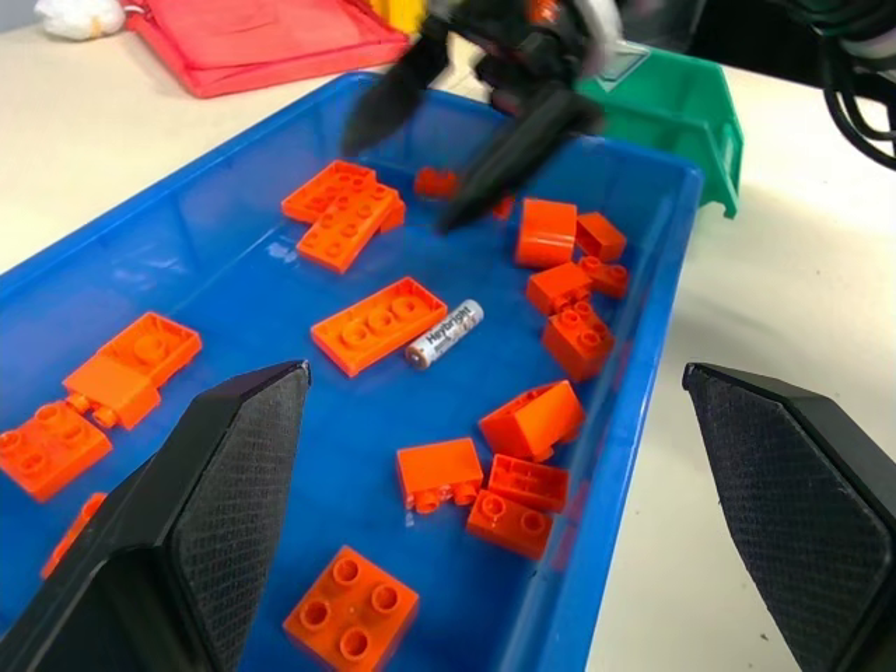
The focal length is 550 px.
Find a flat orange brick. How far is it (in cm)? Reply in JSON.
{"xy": [381, 325], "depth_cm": 26.5}
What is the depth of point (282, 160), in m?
0.312
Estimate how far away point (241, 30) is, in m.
0.521
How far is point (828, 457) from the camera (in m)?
0.066
